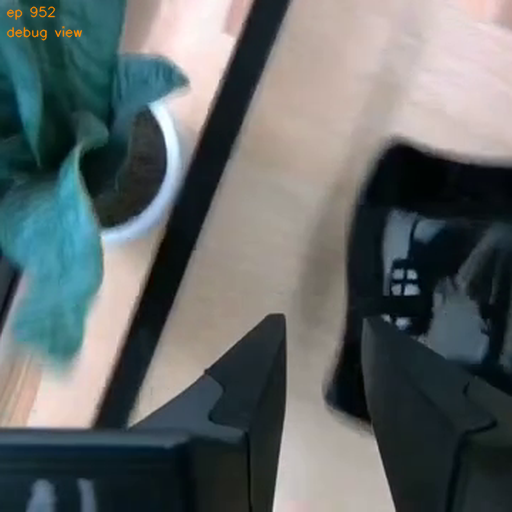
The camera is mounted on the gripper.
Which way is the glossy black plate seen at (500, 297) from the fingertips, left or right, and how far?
60 mm to the right
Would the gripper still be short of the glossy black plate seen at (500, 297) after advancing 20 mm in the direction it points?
Yes
